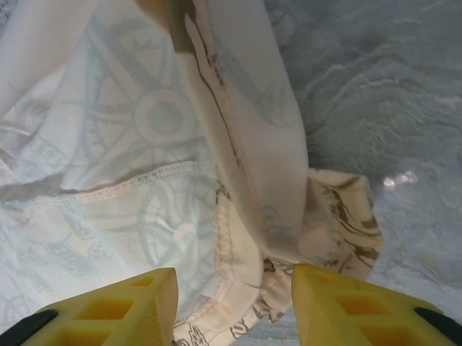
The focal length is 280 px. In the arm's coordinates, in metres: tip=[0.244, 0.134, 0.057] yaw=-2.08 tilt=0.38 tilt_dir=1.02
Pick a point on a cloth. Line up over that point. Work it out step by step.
Cloth: at (153, 149)
Going straight down, the gripper lands at: (253, 244)
Error right in the image ≈ -0.047 m
Error up in the image ≈ 0.031 m
Image right, in the arm's axes = (cos(yaw), sin(yaw)) = (cos(-2.08), sin(-2.08)) = (-0.487, -0.873)
Image up, in the arm's axes = (-sin(yaw), cos(yaw)) = (0.873, -0.487)
Move = error right × image right + error up × image up = -0.047 × (-0.487, -0.873) + 0.031 × (0.873, -0.487) = (0.050, 0.026) m
New position = tip + move = (0.244, 0.134) + (0.050, 0.026) = (0.294, 0.160) m
Length of the move = √(0.050² + 0.026²) = 0.056 m
Lined up before moving (within 0.02 m)? 0.056 ≥ 0.02, so no
